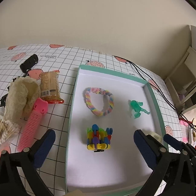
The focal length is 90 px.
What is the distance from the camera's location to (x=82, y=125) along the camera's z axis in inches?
6.72

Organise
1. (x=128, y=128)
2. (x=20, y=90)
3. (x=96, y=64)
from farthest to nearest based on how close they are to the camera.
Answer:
(x=96, y=64) → (x=128, y=128) → (x=20, y=90)

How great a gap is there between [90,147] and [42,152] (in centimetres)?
8.0

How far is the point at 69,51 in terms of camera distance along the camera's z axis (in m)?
0.320

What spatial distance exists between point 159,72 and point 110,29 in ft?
1.237

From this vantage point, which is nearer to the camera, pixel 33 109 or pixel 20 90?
pixel 20 90

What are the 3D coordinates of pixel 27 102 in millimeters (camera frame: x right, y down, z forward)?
(-122, 6, 127)

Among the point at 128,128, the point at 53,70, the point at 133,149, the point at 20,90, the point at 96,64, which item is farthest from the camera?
the point at 96,64

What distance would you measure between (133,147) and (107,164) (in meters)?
0.068

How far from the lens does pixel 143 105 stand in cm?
24.8

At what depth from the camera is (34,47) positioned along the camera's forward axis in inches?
11.75

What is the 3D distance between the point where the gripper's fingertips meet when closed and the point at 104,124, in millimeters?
61

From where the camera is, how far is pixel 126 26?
12.08 inches

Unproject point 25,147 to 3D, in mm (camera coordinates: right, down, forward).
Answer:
(-117, 78, 100)

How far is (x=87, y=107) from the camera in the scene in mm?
196

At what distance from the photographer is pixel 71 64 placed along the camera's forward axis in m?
0.274

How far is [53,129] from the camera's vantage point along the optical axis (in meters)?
0.153

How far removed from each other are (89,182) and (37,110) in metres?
0.159

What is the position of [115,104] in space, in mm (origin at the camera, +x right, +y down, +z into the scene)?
(43, 15, 222)

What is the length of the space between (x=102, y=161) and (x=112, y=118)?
9.3 cm

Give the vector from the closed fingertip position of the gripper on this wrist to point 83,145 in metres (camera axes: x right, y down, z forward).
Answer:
(-0.020, 0.042, 0.021)

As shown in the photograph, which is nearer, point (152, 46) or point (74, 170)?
point (74, 170)

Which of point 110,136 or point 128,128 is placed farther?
point 128,128

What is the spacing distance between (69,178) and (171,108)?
16.61 inches

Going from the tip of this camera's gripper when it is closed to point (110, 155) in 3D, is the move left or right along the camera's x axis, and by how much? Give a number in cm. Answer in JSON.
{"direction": "right", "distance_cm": 3.1}

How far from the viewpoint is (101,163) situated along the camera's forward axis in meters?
0.137

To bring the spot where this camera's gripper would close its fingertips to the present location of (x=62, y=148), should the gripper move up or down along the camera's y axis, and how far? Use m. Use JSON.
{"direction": "down", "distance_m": 0.046}
